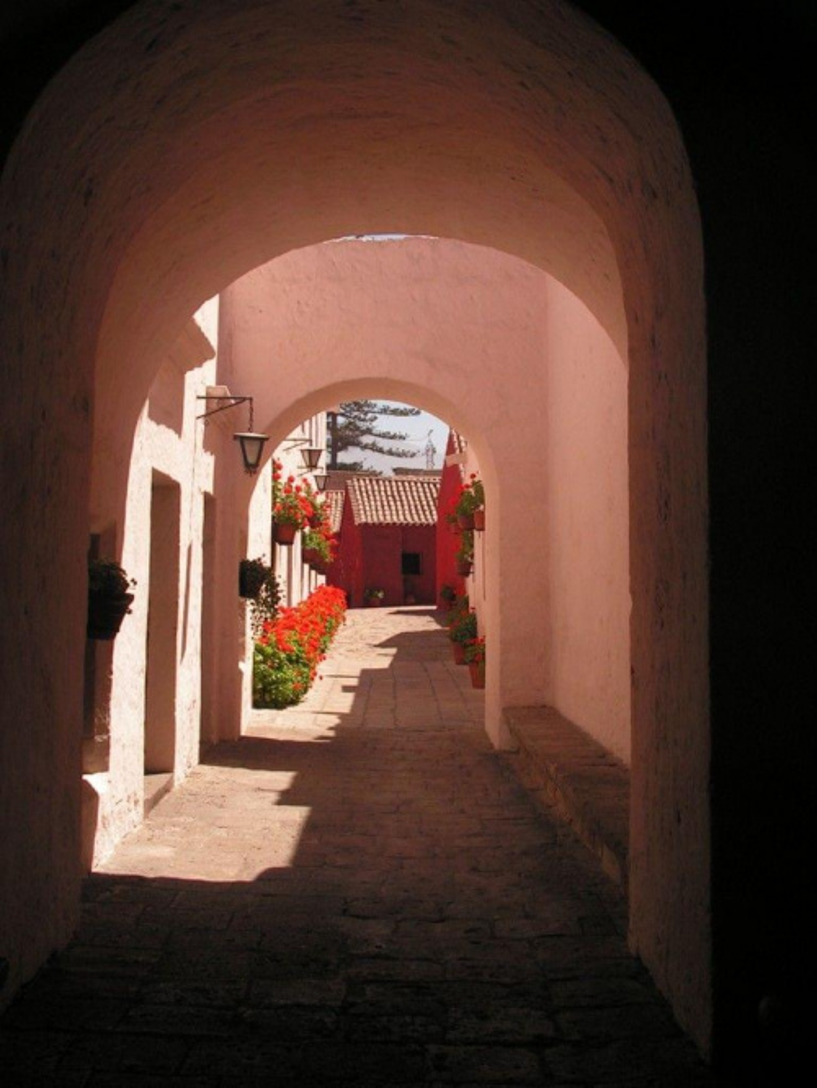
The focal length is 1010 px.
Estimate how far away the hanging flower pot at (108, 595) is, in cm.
420.3
